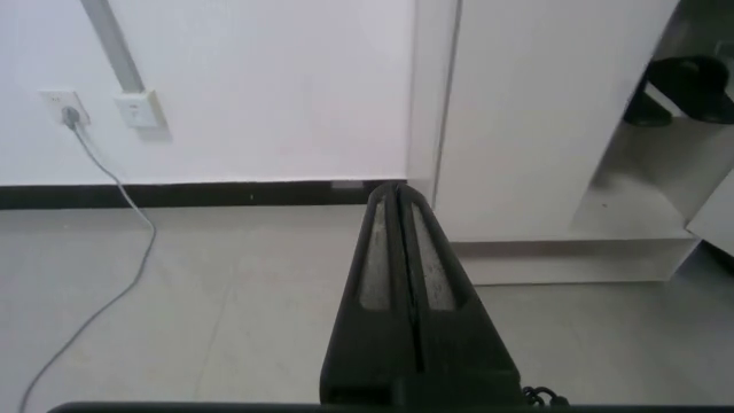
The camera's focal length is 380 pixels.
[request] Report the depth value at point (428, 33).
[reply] 59.0 centimetres
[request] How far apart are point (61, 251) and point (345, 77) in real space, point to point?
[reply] 77.7 centimetres
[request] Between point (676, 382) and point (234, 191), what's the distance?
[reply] 100.8 centimetres
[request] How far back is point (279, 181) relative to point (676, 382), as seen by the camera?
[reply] 28.2 centimetres
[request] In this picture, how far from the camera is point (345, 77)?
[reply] 79.7 centimetres
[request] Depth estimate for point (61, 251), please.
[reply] 87.6 centimetres
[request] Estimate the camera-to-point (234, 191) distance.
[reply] 96.0 centimetres
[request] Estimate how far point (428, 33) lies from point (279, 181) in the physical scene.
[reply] 52.1 centimetres
